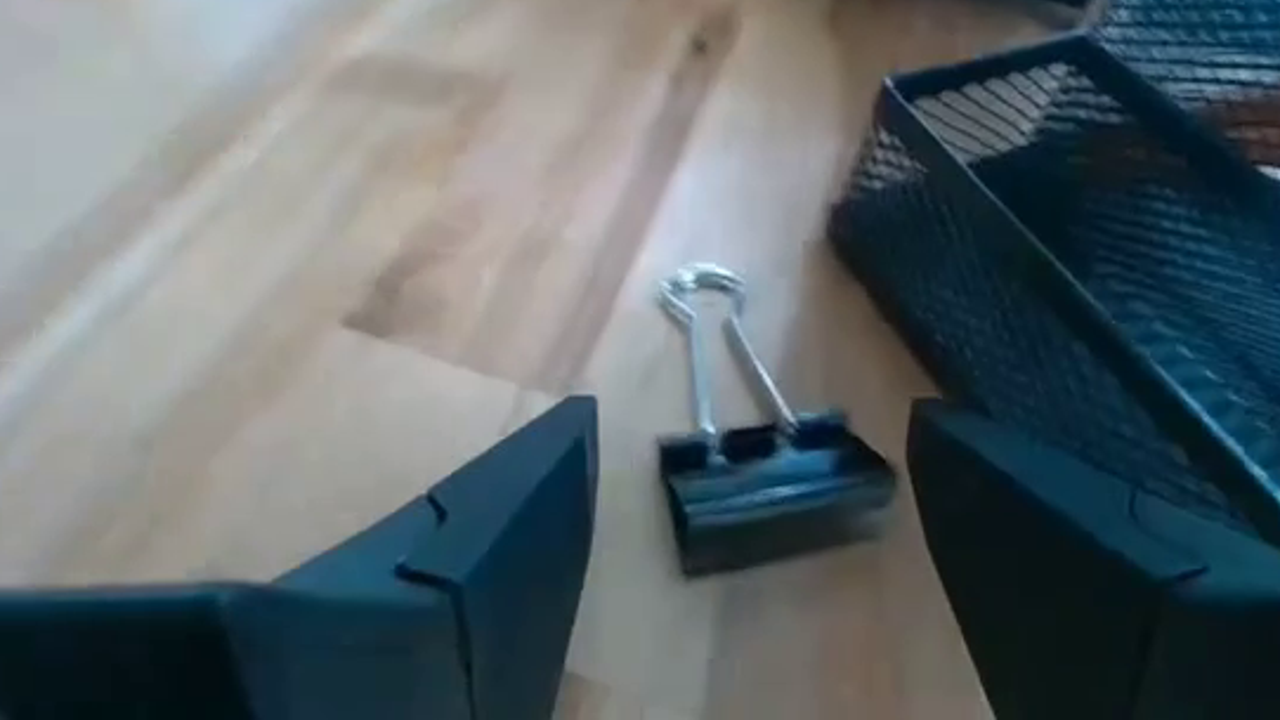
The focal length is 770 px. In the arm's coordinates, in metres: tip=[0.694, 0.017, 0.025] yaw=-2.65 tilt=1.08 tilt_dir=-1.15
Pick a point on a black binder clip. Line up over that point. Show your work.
Black binder clip: at (778, 478)
Where the gripper would land: (747, 470)
Offset right in the picture ~ 0.005 m
Offset up in the picture ~ -0.001 m
Picture right, in the arm's axes = (cos(yaw), sin(yaw)) = (cos(-2.65), sin(-2.65)) = (-0.882, -0.472)
Picture up, in the arm's axes = (-sin(yaw), cos(yaw)) = (0.472, -0.882)
Move = offset right * picture right + offset up * picture up = 0.005 * (-0.882, -0.472) + (-0.001) * (0.472, -0.882) = (-0.005, -0.001) m
New position = tip + move = (0.694, 0.017) + (-0.005, -0.001) = (0.689, 0.016) m
Length of the move = sqrt((-0.005)**2 + (-0.001)**2) = 0.005 m
Lined up before the move (within 0.02 m)? 0.005 < 0.02, so yes
